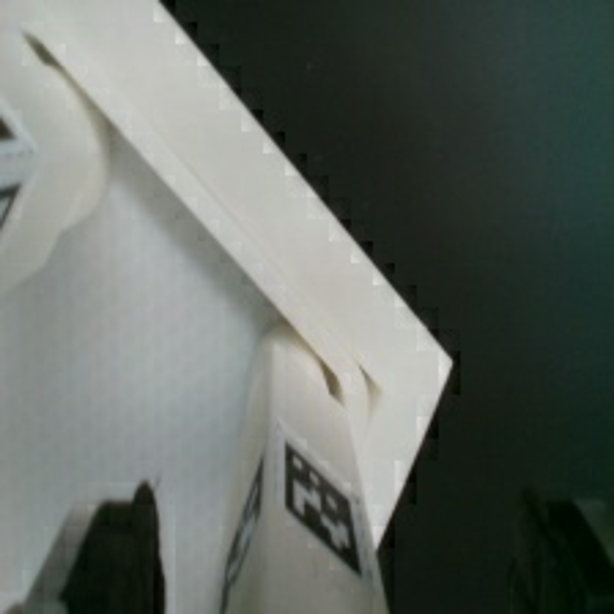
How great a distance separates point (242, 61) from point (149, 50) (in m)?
0.041

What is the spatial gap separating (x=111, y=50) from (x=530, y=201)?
0.170 meters

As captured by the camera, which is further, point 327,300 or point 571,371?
point 571,371

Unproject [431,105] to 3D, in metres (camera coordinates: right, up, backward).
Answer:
(0.050, 0.046, -0.182)

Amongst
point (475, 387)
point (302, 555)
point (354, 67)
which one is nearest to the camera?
point (302, 555)

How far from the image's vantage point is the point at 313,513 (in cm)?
9.9

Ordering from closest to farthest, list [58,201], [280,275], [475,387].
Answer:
[58,201]
[280,275]
[475,387]

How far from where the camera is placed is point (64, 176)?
12.8cm

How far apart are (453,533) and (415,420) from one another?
61mm

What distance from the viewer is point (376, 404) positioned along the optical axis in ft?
0.544

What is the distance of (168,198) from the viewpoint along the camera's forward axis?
0.175m

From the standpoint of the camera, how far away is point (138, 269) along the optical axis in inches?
6.96

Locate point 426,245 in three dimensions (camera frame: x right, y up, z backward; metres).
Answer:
(0.050, 0.014, -0.189)

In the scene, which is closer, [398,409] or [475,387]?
[398,409]

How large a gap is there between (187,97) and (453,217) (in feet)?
0.372

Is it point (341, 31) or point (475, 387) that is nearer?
point (341, 31)

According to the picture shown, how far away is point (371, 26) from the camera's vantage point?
0.175 metres

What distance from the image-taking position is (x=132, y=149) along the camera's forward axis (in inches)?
6.72

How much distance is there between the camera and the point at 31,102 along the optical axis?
0.394 ft

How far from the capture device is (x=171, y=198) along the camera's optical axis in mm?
175

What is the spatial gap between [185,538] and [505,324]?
0.154 metres

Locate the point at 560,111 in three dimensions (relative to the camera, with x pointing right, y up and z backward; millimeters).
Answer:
(107, 46, -187)
